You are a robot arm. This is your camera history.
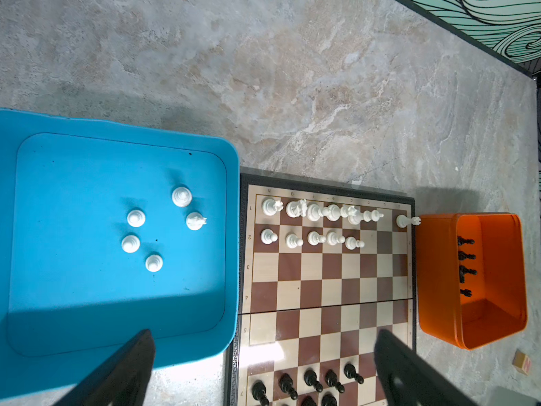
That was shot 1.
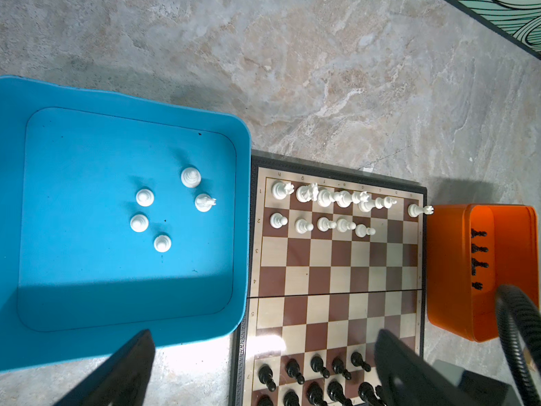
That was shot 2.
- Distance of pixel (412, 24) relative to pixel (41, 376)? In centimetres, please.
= 62.1
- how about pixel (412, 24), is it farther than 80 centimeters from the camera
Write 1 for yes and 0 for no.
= 0
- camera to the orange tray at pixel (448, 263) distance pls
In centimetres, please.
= 34.5
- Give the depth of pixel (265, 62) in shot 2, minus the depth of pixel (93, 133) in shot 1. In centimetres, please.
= 8.2
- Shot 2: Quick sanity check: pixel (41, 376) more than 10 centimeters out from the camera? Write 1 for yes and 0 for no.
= 1
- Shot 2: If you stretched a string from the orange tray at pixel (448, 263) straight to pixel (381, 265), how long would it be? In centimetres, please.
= 11.3
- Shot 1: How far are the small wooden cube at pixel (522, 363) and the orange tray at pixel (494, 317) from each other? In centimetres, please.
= 14.8
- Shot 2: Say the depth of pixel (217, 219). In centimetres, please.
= 24.9
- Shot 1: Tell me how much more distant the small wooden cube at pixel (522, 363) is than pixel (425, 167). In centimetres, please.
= 6.2
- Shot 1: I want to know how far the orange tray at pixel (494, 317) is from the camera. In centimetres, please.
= 42.9
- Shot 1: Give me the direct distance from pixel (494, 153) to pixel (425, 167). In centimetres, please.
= 22.3
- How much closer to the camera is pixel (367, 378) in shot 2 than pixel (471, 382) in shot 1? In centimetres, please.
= 12.0
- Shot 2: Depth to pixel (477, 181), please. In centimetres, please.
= 43.6
